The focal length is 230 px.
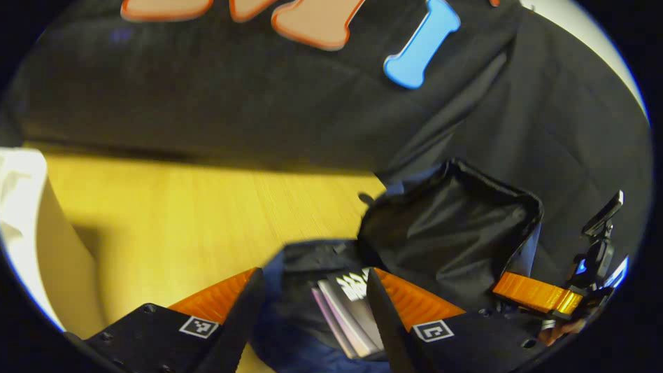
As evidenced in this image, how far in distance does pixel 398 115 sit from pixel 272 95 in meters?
0.33

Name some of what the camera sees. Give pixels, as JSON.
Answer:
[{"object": "white bookshelf", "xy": [23, 215]}]

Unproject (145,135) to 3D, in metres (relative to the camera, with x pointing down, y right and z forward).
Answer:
(-0.093, -0.307, 0.267)

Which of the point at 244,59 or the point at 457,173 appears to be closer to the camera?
the point at 457,173

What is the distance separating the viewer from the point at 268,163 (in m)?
0.48

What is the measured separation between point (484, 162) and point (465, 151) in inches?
4.01

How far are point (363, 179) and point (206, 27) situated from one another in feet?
2.09

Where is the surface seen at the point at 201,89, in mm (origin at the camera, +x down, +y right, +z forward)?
(-158, -187, 257)

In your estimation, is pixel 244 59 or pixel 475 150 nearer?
pixel 244 59

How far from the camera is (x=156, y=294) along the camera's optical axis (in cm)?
22.9

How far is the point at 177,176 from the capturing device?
0.39m

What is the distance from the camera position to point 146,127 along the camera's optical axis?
0.836 ft

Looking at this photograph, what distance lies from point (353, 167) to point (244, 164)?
0.960 ft

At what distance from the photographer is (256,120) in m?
0.36

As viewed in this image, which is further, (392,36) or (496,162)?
(496,162)

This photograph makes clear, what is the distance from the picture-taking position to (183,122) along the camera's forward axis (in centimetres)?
28.8

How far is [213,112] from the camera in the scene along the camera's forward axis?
11.93 inches

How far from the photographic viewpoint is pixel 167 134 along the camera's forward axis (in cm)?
29.1
